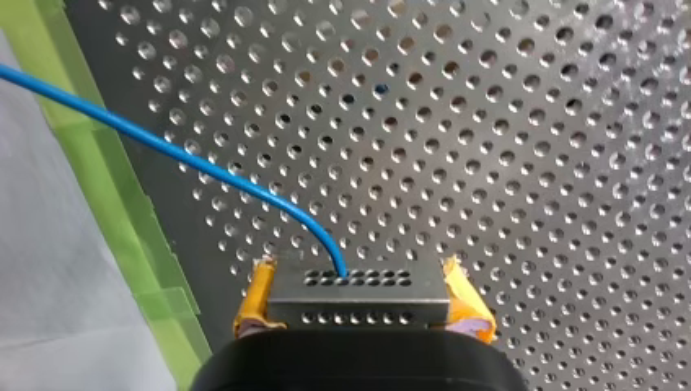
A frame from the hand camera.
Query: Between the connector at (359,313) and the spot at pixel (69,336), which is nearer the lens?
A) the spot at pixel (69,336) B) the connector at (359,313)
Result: B
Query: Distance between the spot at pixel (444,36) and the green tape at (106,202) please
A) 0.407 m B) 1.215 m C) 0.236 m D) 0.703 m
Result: C
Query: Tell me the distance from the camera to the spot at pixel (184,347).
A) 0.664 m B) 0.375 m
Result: B
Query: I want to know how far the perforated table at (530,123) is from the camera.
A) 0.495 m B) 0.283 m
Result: B
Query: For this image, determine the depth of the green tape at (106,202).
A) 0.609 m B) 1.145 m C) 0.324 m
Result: C
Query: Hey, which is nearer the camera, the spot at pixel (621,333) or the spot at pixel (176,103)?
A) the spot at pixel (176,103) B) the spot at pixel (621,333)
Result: A
